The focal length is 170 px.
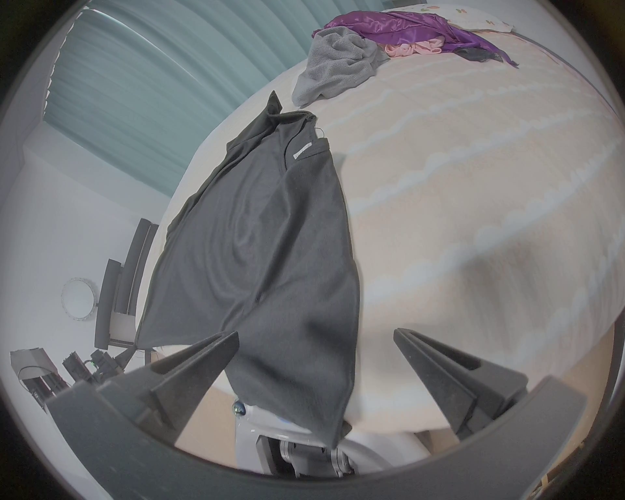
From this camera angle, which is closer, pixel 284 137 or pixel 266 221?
pixel 266 221

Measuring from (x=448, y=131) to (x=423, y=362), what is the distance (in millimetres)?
202

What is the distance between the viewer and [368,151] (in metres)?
0.166

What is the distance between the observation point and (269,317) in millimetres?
144

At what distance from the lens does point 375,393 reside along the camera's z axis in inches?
3.64

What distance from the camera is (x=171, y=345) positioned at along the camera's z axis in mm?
261

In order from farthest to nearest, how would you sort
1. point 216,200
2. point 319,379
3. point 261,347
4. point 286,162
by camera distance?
point 216,200 > point 286,162 > point 261,347 > point 319,379

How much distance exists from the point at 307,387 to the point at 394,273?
0.113 m

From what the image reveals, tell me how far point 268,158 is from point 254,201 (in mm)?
91

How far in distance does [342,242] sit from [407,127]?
15.3cm

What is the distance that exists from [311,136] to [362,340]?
261mm

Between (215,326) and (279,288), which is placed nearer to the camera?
(279,288)

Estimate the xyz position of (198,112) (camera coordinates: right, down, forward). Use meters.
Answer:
(-1.042, -1.260, 1.092)

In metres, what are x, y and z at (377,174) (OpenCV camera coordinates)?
(0.064, -0.074, 0.151)

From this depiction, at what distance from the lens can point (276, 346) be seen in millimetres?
128

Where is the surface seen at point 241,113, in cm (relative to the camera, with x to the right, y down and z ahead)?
(-38.0, -73.2, 70.8)

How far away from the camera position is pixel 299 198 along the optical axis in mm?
179

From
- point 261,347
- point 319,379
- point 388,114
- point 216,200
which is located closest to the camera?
point 319,379

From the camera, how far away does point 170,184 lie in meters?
1.815

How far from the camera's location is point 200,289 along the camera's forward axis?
0.244 meters

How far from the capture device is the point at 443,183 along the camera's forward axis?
11.2 cm

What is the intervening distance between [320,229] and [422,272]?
0.095m
